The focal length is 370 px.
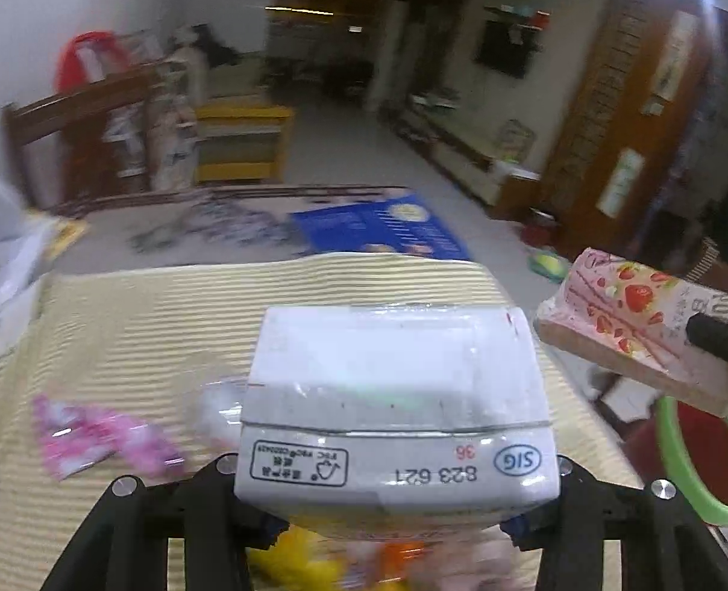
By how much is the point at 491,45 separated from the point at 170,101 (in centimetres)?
276.6

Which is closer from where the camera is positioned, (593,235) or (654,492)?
(654,492)

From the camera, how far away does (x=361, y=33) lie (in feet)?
14.619

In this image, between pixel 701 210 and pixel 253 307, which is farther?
pixel 701 210

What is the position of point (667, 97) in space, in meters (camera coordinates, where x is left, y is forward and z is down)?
(-1.756, 1.398, -1.210)

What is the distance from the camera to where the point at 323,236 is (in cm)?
54.4

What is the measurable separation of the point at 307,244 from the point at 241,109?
1.564m

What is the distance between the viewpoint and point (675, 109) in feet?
4.522

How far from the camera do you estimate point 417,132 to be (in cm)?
339.2

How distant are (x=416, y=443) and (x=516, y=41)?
338.6 centimetres

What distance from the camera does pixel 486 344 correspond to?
3.28 inches

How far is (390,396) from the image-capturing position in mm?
76

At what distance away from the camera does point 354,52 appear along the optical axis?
459.8 cm

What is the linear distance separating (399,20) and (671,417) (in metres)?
5.118

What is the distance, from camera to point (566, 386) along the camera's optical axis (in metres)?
0.406

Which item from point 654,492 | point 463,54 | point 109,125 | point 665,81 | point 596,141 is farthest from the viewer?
point 463,54

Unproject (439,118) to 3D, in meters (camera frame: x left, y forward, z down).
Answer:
(-0.688, 3.212, -1.696)

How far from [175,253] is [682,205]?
3203 mm

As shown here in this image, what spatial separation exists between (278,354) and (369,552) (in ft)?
0.576

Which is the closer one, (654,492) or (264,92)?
(654,492)

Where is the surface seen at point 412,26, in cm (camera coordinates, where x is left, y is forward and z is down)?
(-53.5, 378.2, -343.7)

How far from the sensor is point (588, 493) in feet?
0.213

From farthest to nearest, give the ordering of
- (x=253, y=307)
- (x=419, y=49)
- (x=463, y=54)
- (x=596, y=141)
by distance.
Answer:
(x=419, y=49) > (x=463, y=54) > (x=596, y=141) > (x=253, y=307)
